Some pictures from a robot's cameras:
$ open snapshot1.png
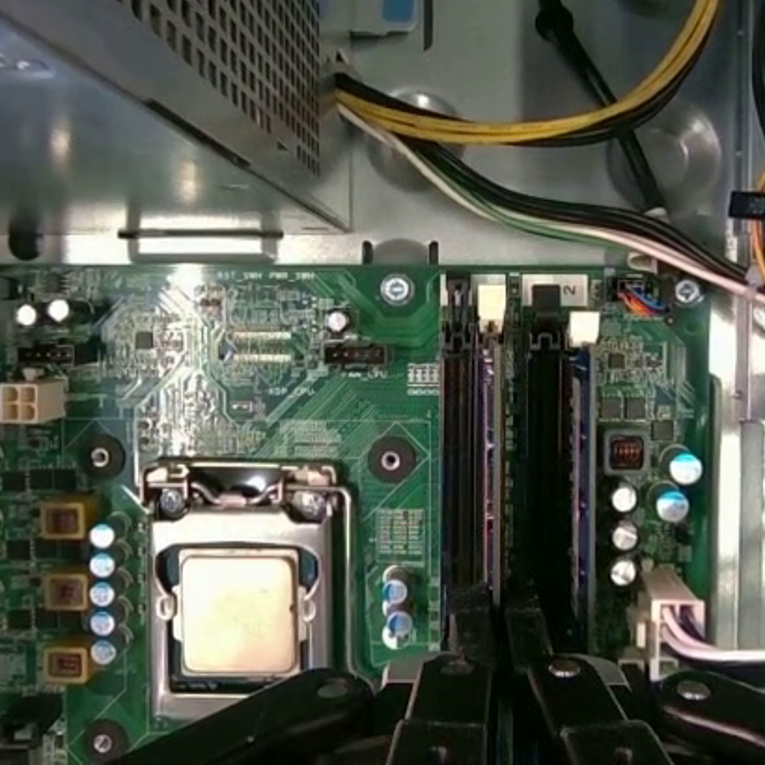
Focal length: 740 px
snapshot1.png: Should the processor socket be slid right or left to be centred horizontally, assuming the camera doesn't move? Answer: right
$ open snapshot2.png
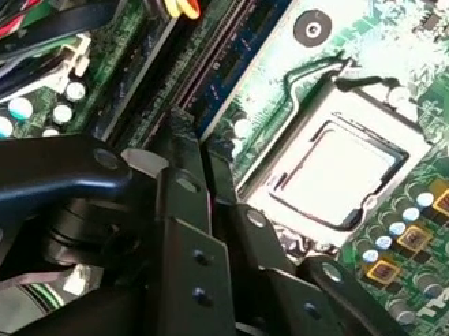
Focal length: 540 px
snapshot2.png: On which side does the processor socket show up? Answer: right
